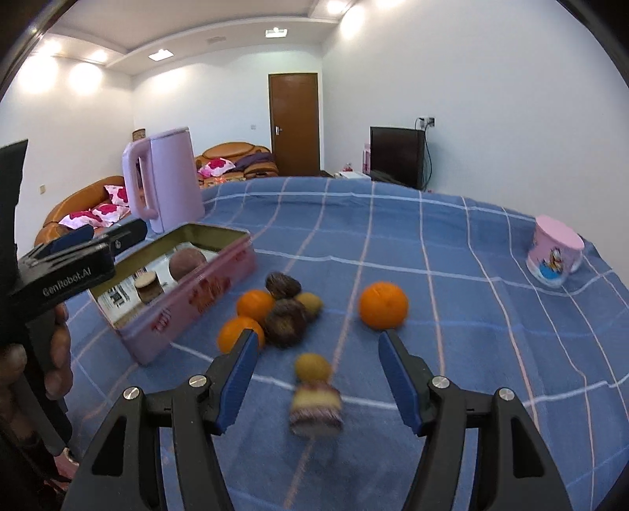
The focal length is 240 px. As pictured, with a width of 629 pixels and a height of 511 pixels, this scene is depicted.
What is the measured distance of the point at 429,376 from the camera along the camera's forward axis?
0.250 ft

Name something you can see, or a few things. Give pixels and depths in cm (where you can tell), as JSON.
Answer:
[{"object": "small yellow-green fruit", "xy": [313, 366], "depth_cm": 16.2}, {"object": "pink cartoon cup", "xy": [554, 256]}, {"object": "tin", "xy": [189, 311], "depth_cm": 21.7}, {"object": "lone orange", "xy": [383, 305], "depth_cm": 19.9}]

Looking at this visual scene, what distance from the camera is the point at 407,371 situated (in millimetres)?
80

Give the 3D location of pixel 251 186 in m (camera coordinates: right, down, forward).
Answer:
(-0.144, -0.185, 0.493)

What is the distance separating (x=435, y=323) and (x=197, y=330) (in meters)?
0.236

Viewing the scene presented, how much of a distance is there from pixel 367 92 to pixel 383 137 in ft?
2.925

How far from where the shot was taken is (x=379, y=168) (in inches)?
76.31

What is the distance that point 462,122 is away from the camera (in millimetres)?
1046

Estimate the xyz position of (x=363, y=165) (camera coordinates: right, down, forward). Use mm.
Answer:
(484, -1087, 2308)

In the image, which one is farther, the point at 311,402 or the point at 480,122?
the point at 480,122

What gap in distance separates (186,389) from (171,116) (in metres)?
4.770

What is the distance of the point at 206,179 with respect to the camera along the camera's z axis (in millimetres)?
2985

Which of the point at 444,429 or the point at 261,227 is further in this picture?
the point at 261,227

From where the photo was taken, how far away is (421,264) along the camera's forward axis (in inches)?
12.03

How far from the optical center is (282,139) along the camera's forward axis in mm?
3840

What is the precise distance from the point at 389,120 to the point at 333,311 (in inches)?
88.01

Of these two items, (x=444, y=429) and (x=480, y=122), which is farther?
(x=480, y=122)

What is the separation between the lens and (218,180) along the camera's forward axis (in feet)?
9.240
